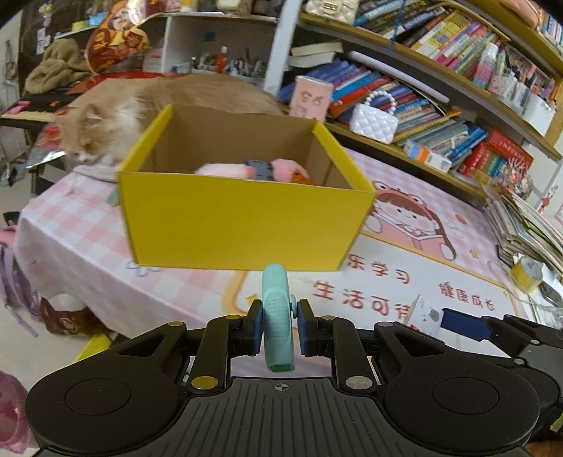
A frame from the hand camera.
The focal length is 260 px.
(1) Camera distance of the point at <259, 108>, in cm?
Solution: That's 49.8 centimetres.
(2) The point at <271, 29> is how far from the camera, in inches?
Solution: Estimated at 28.0 inches.
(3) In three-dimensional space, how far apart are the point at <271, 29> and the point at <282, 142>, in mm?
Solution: Estimated: 685 millimetres.
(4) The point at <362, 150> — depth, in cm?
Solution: It's 69.7 centimetres away.
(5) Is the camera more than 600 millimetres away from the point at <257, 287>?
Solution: no
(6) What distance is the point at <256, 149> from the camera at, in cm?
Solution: Close to 39.8 centimetres.
